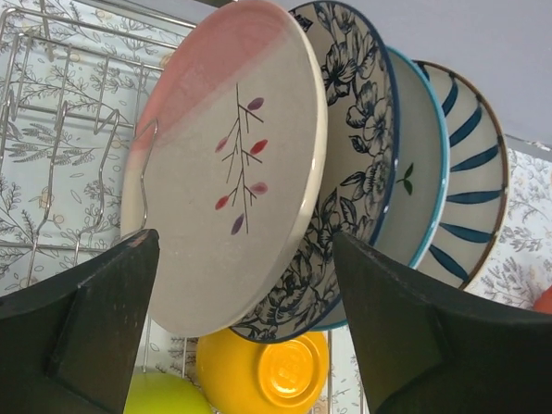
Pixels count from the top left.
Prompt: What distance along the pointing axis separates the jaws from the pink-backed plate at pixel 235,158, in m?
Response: 0.066 m

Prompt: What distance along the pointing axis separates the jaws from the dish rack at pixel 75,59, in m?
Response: 0.224 m

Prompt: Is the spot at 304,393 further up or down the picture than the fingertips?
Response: down

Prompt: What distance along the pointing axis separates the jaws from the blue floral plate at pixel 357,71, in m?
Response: 0.081 m

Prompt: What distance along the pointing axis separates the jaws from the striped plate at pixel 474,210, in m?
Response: 0.048 m

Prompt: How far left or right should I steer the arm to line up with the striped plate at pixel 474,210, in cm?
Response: 13.5 cm right

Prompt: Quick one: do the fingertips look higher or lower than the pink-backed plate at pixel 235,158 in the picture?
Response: lower

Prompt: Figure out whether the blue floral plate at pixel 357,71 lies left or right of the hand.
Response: right

